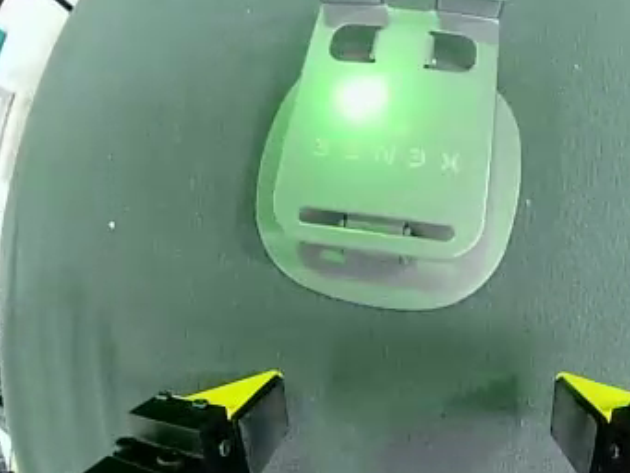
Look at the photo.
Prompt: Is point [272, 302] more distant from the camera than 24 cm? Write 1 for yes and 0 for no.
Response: 0

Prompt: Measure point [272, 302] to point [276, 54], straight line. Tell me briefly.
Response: Roughly 8.9 cm.

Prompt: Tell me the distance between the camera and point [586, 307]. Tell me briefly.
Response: Somewhere near 10.0 cm.

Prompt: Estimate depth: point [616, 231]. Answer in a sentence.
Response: The camera is 9.9 cm from point [616, 231].

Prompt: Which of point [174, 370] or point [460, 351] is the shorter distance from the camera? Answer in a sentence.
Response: The closer one is point [460, 351].

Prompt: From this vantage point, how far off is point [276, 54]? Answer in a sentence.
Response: I'd estimate 13.5 cm.

